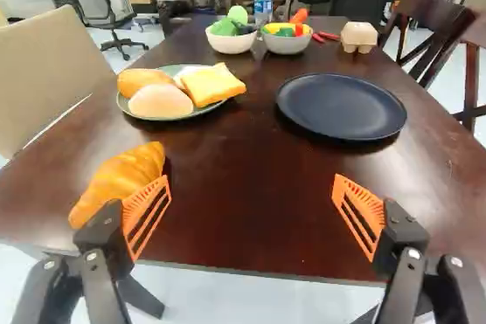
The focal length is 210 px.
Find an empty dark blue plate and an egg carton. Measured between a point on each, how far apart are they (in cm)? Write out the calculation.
Empty dark blue plate: pixel (342, 106), depth: about 44.1 cm
Egg carton: pixel (358, 36), depth: about 66.2 cm
Offset across the image: about 29.9 cm
Depth offset = 66.2 - 44.1 = 22.1 cm
Total distance = sqrt(offset across the image^2 + depth offset^2) = sqrt(29.9^2 + 22.1^2) = 37.2 cm
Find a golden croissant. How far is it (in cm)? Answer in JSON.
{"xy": [118, 181], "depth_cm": 25.2}
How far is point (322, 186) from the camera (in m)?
0.295
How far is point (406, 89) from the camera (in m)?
0.506
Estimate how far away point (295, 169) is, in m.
0.317
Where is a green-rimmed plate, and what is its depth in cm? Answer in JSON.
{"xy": [173, 117], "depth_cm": 39.0}
